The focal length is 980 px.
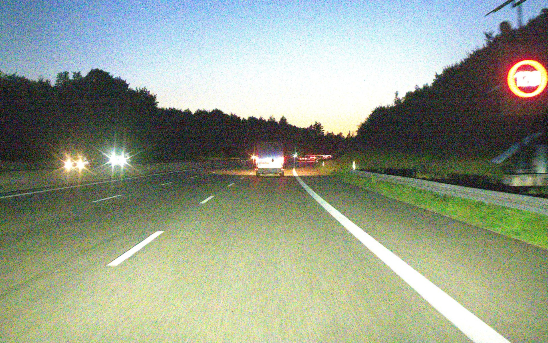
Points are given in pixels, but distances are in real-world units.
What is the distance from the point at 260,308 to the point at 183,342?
1914mm

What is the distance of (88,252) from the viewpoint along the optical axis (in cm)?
1523

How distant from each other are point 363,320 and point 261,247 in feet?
23.2

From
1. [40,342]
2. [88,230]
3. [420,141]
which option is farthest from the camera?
[420,141]

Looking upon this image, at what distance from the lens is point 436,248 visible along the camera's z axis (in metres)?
16.5

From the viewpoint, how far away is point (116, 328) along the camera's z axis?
8.56 meters

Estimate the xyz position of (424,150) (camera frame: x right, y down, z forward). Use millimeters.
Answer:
(10919, -1260, 70074)

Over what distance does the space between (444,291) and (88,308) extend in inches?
160

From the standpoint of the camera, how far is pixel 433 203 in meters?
29.1

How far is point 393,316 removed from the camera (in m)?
9.34

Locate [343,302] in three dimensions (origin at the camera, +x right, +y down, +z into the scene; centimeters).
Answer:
(76, 141, 1037)

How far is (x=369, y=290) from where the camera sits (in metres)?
11.3

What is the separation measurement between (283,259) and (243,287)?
3.18 metres

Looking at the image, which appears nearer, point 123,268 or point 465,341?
point 465,341

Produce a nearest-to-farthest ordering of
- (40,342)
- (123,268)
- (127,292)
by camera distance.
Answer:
(40,342) → (127,292) → (123,268)

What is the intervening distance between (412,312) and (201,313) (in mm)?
2079

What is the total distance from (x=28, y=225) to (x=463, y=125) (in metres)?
49.9

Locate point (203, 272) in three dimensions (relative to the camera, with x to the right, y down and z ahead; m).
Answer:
(-0.90, 1.36, 12.91)

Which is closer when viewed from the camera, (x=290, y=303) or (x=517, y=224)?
(x=290, y=303)

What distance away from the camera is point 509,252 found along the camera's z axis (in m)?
15.8

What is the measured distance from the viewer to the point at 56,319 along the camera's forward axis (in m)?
9.09

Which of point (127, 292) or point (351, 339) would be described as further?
point (127, 292)

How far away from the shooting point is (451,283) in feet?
39.4
